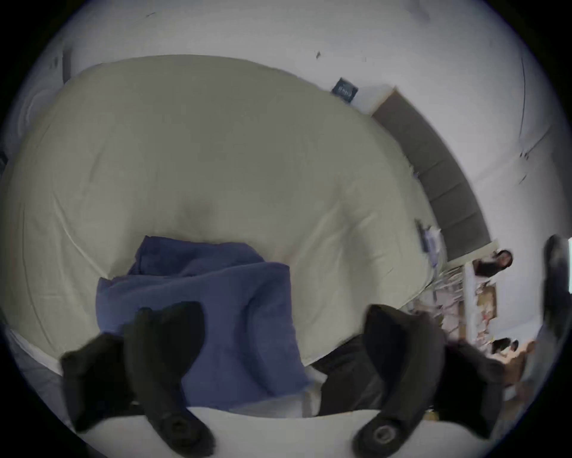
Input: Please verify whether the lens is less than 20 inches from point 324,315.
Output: Yes.
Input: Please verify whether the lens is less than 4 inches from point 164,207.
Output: No.
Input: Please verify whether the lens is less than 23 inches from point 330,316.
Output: Yes.
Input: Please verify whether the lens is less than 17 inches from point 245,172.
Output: Yes.
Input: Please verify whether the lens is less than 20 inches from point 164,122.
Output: Yes.
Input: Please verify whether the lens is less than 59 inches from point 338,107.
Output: Yes.
